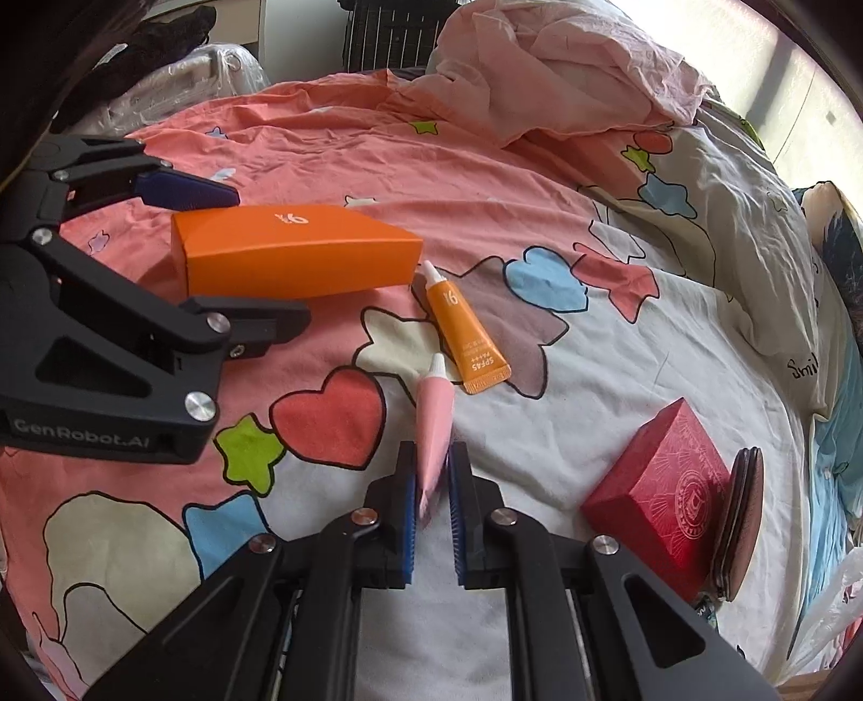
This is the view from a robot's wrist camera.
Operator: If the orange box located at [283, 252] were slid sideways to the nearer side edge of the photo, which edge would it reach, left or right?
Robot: Left
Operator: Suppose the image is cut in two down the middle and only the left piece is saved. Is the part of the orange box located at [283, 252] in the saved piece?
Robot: Yes
